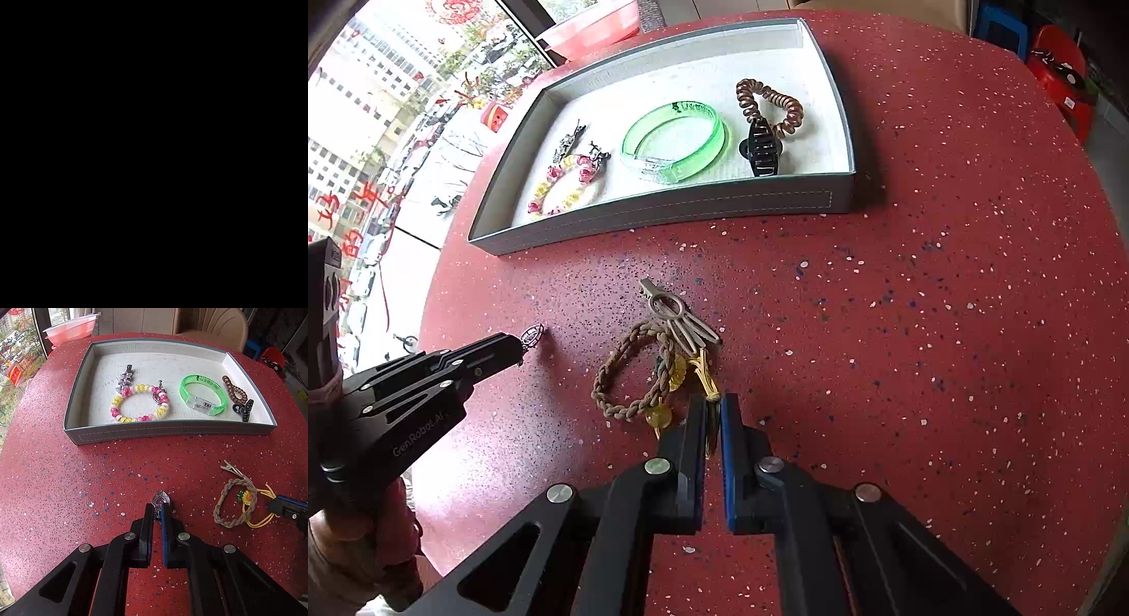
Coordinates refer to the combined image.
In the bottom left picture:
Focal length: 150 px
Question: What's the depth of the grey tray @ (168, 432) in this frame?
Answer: roughly 16.3 centimetres

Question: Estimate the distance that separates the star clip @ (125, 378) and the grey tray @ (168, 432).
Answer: roughly 10.9 centimetres

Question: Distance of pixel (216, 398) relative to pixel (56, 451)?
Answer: roughly 24.4 centimetres

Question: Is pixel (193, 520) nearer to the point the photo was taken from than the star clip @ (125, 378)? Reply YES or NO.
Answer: YES

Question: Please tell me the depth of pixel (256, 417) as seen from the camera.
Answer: roughly 21.0 centimetres

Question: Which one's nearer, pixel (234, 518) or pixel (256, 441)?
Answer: pixel (234, 518)

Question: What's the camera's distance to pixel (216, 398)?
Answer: roughly 20.6 centimetres

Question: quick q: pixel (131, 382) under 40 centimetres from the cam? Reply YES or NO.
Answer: YES

